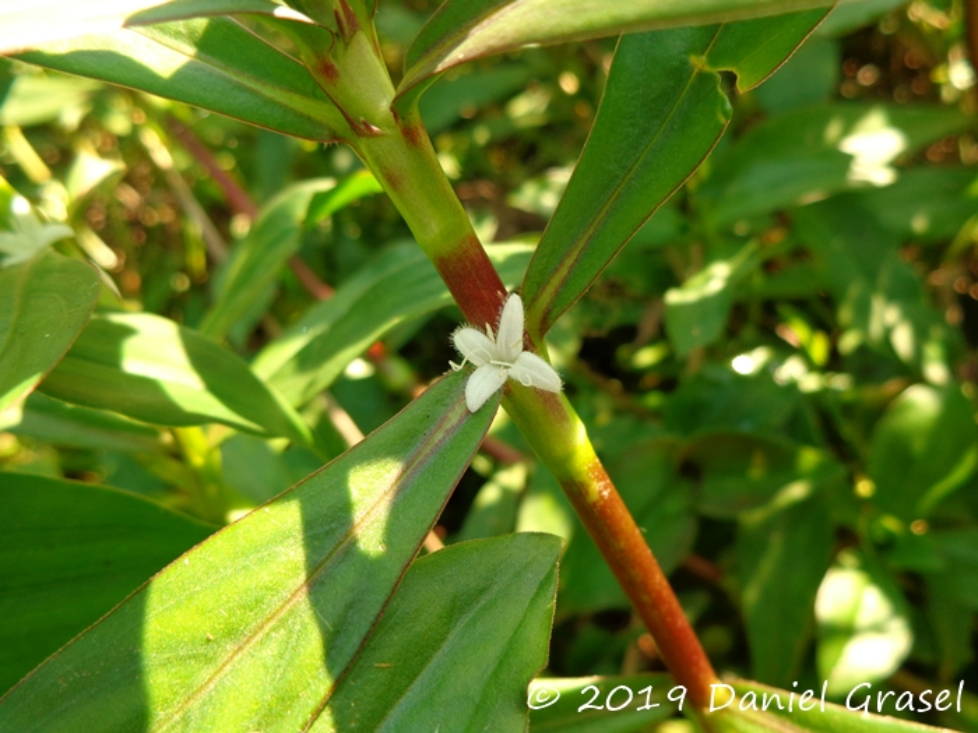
**Question:** Determine the physical width of the red stem segment near (612, 531).
**Answer:** 4 millimeters

